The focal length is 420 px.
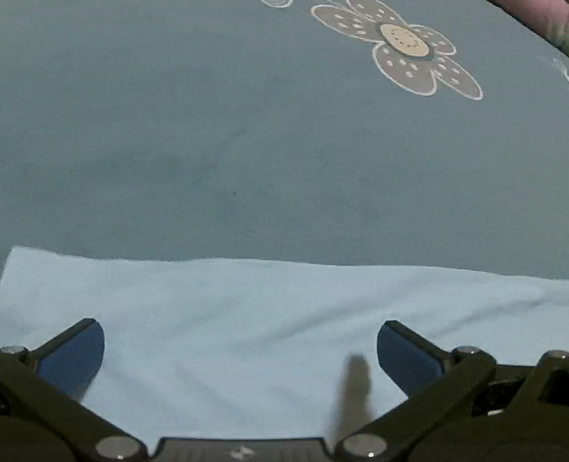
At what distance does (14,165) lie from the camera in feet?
0.566

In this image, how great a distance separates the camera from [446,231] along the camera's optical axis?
22.9 centimetres

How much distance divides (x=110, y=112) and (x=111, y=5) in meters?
0.134

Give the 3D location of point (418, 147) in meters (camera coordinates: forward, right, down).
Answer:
(0.268, 0.090, -0.055)

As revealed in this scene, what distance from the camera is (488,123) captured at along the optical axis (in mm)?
324

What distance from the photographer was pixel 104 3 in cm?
27.4

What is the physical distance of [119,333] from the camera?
147 mm

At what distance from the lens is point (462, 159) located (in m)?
0.278

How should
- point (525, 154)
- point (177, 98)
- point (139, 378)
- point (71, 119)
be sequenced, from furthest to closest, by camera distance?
point (525, 154) > point (177, 98) > point (71, 119) > point (139, 378)

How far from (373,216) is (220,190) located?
81 millimetres

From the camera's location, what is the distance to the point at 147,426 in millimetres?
131

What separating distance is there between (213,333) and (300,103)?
0.525 feet

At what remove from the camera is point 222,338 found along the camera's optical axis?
0.158 metres

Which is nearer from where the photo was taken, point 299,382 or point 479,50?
point 299,382

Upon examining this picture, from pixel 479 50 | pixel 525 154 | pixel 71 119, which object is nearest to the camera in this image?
pixel 71 119

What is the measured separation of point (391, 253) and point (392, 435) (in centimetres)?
14.6

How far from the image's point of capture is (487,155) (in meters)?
0.292

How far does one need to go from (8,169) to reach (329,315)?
16.6 cm

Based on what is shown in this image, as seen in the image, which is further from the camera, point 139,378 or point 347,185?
point 347,185

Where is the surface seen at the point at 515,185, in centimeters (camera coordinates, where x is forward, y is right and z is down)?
(28.3, 17.6, -3.3)

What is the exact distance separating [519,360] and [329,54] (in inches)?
9.89

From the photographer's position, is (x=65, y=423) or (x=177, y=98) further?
(x=177, y=98)

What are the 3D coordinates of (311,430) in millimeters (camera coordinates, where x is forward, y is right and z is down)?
(146, 11, 75)
